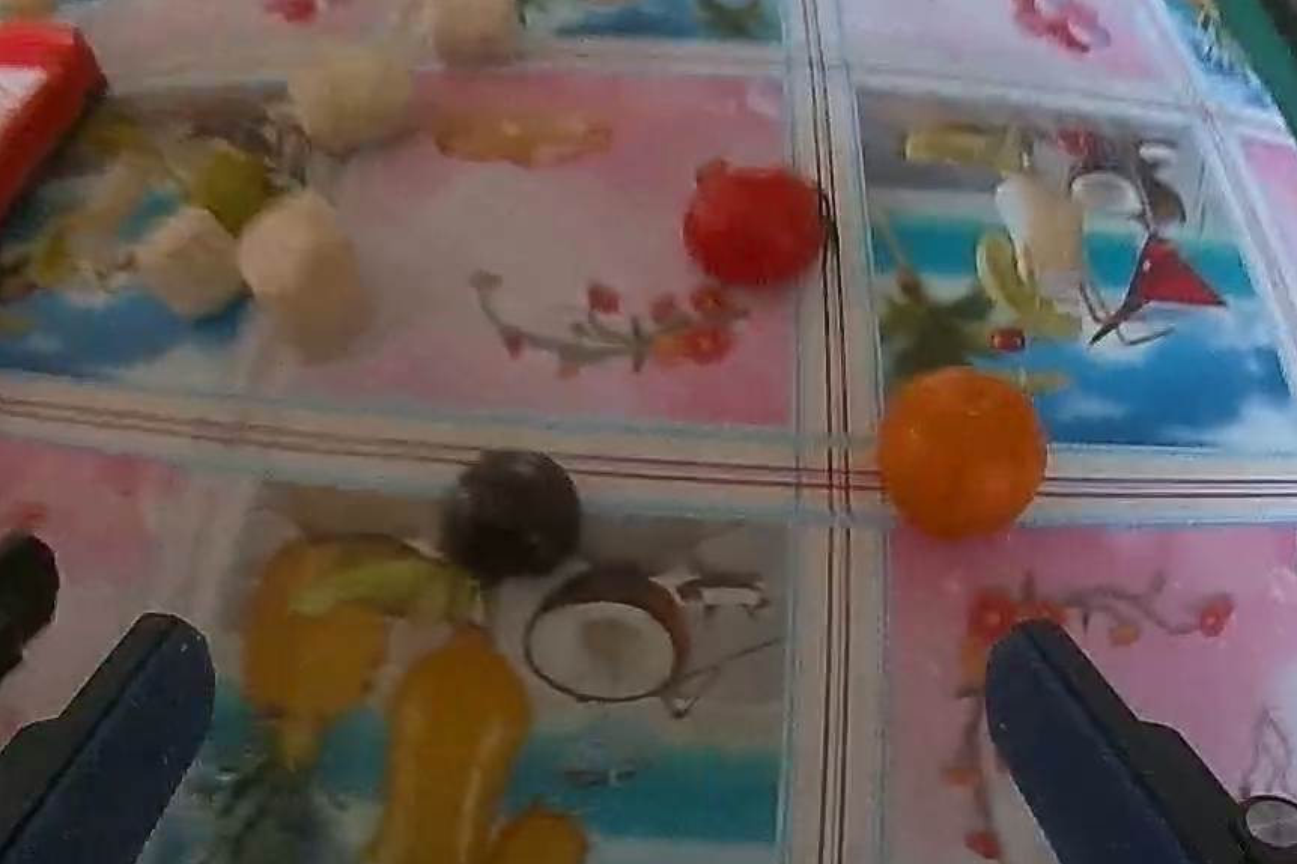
**Question:** If an object sitting exactly at the photo's centre swapped places with the orange seen at (963,452), which way would the orange seen at (963,452) move, left or right?
**Answer:** left

**Question:** Should the operator aim the camera further left or right to frame the orange seen at (963,452) in the middle?
**Answer:** right

